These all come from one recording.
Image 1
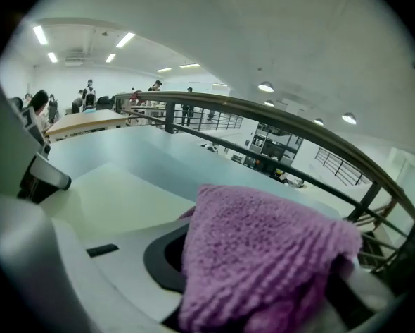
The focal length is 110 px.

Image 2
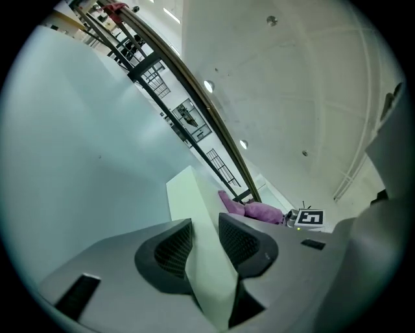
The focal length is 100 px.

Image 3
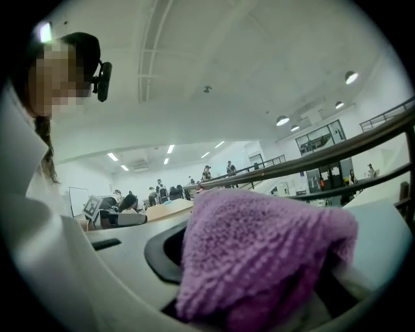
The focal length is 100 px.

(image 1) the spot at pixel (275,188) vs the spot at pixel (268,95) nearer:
The spot at pixel (275,188).
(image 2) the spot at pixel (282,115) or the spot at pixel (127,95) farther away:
The spot at pixel (282,115).
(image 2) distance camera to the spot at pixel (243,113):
392.9 cm.
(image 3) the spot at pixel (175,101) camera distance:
246.6 cm.
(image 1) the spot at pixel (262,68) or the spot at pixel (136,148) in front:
The spot at pixel (136,148).
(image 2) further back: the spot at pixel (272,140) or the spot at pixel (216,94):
The spot at pixel (216,94).
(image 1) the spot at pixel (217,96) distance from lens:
48.0 cm.
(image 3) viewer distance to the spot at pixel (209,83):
230.0 cm.
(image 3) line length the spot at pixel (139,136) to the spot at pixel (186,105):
157.0 cm.
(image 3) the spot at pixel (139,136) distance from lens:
198.3 cm.
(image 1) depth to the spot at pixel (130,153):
33.8 cm.
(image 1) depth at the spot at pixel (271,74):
275.3 cm.
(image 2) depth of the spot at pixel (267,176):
483.5 cm.
